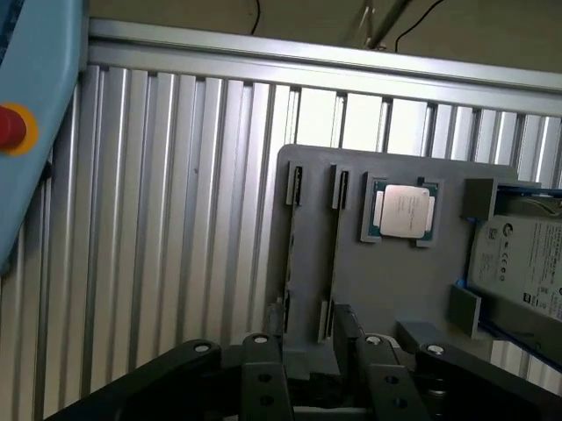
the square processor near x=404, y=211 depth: 0.281 m
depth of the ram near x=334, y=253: 0.293 m
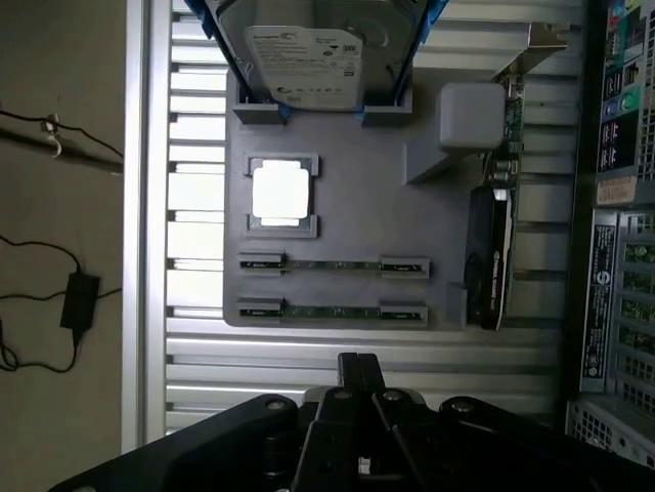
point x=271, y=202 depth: 0.306 m
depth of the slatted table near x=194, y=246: 0.331 m
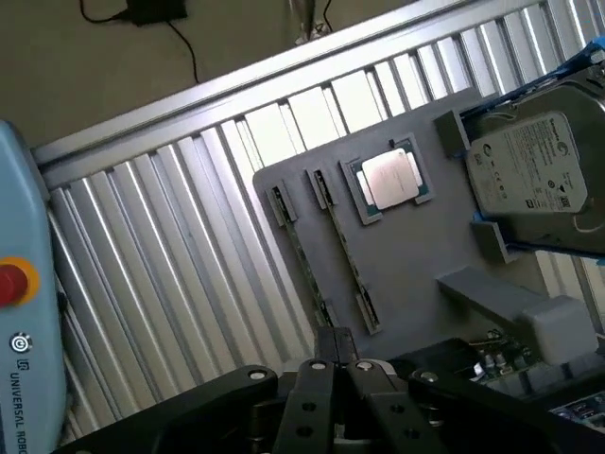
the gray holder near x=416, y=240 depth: 0.321 m
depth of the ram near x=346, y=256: 0.321 m
